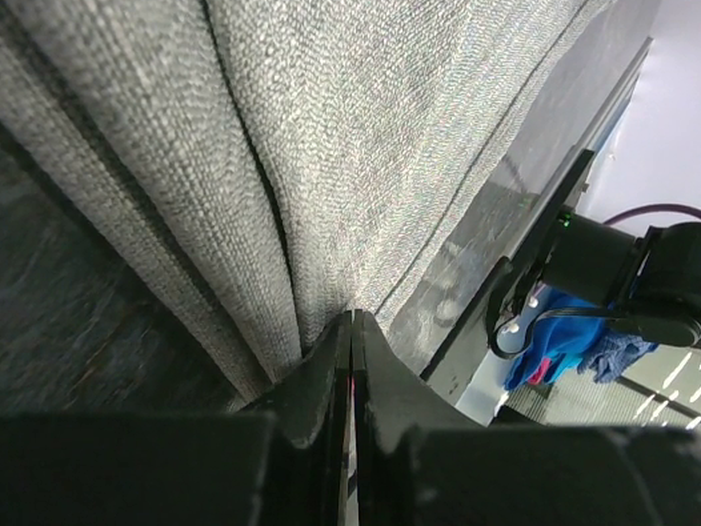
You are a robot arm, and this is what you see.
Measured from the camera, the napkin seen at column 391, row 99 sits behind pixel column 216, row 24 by 2 inches.
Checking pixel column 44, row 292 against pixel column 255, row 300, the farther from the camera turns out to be pixel column 255, row 300.
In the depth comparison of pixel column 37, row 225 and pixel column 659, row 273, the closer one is pixel column 37, row 225.
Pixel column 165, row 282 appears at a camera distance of 3 inches.
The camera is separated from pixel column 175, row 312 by 3 inches.
